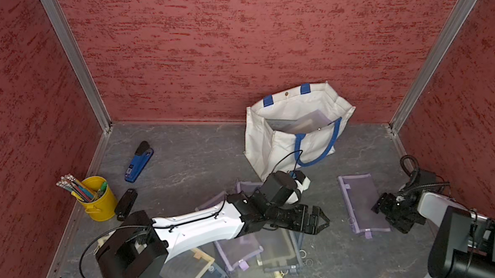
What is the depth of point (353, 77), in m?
1.087
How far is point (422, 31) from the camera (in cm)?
96.2
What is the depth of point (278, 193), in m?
0.647
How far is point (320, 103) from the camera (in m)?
1.084
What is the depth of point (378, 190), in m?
1.040
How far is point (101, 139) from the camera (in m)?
1.241
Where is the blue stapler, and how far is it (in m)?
(144, 152), 1.114 m
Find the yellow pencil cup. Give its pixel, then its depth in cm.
(103, 208), 90.3 cm
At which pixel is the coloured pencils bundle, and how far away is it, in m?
(75, 186), 0.853 m
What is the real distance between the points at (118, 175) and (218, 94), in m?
0.467
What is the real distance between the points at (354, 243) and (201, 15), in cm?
82.9
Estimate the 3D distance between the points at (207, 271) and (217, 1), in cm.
76.6
